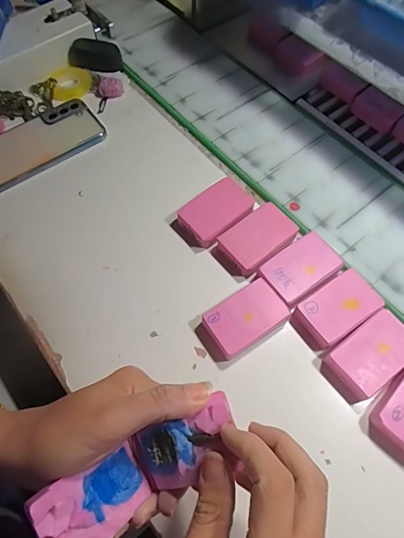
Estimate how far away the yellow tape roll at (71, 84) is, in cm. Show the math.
Opposite edges: (50, 77), (91, 77)
Physical size ≈ 5.2 cm
Size in the image = 91 - 50 = 41 px
Focal length ≈ 370 px
Depth = focal length * physical size / size in the image = 370 * 5.2 / 41 = 46.9 cm
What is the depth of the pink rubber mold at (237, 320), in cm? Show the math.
Opposite edges: (204, 346), (279, 296)
Physical size ≈ 7.9 cm
Size in the image = sqrt((279 - 204)^2 + (346 - 296)^2) = 90 px
Depth = focal length * physical size / size in the image = 370 * 7.9 / 90 = 32.5 cm
